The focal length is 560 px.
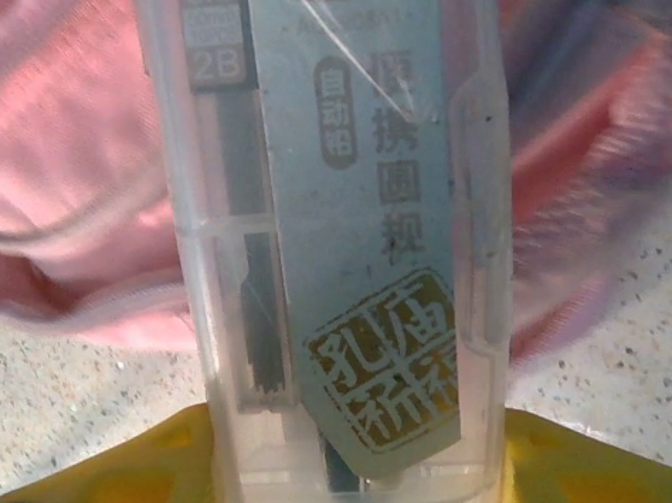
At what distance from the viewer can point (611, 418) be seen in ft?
0.58

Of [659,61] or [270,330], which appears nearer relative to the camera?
[270,330]

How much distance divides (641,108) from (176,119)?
13.9cm

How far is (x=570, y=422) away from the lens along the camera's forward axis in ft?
0.60

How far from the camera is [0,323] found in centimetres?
28.6

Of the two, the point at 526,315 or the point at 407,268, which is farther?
the point at 526,315

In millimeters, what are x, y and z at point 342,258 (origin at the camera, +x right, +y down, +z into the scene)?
(1, 1, 70)

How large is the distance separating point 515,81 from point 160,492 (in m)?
0.14

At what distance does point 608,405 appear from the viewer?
17.8 cm

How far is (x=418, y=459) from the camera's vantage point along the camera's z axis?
0.08 m

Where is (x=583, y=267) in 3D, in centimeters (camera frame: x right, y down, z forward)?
(7.8, 0.5, 17.1)

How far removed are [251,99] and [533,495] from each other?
5.8 centimetres

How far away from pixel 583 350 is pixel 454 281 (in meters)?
0.13

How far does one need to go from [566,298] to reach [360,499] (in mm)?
123

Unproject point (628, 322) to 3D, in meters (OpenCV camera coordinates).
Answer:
(0.092, 0.022, 0.171)

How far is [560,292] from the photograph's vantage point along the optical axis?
0.18 meters

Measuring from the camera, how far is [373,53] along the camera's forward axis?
63mm

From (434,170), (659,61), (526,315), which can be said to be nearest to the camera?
(434,170)

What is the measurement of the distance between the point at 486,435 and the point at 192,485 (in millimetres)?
41

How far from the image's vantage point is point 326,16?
63mm

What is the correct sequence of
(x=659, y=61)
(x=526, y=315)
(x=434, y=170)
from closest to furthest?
(x=434, y=170) → (x=659, y=61) → (x=526, y=315)

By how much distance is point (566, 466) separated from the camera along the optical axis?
7.1 centimetres

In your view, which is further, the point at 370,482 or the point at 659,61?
the point at 659,61
